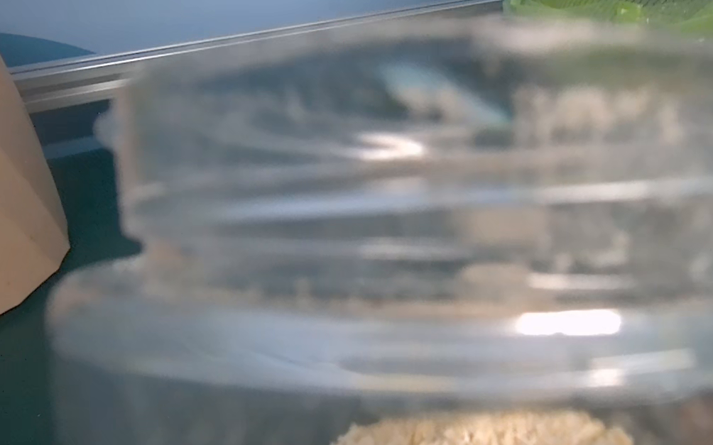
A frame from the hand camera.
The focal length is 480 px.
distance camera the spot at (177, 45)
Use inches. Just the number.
20.1
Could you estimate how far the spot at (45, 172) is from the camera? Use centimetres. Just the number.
37.7
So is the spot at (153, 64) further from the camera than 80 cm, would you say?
Nope.
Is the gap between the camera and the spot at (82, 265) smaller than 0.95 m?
Yep.
